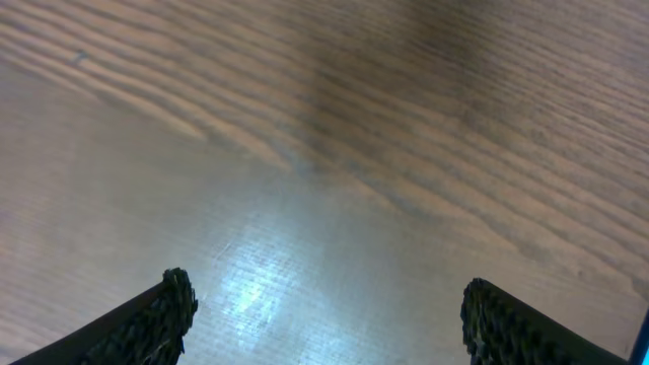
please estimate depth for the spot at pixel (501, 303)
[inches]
The spot at pixel (501, 303) has a depth from the camera of 3.1 inches.

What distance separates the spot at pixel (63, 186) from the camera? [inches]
The camera sees the spot at pixel (63, 186) at a depth of 8.7 inches.

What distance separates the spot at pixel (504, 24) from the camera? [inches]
The depth of the spot at pixel (504, 24) is 8.3 inches.

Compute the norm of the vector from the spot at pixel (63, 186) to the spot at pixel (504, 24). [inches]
Measured point to point, the spot at pixel (63, 186) and the spot at pixel (504, 24) are 12.3 inches apart.

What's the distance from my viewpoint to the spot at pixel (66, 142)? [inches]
The spot at pixel (66, 142) appears at a camera distance of 8.7 inches.

